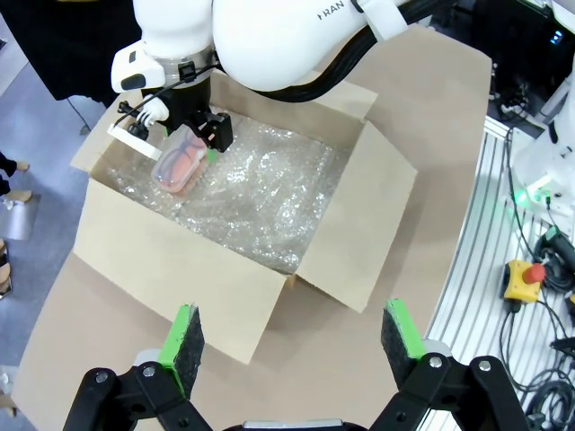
Estimate the true distance between the point at (207, 415) and the point at (345, 370).
8.4 inches

Report the depth value at the point at (370, 89).
23.7 inches

What's the range from the camera to the point at (243, 187)?
20.4 inches

distance camera the point at (207, 415)
16.2 inches

Depth to the point at (430, 233), please.
19.5 inches

hey which is further back, the point at (349, 100) or the point at (501, 21)
The point at (501, 21)

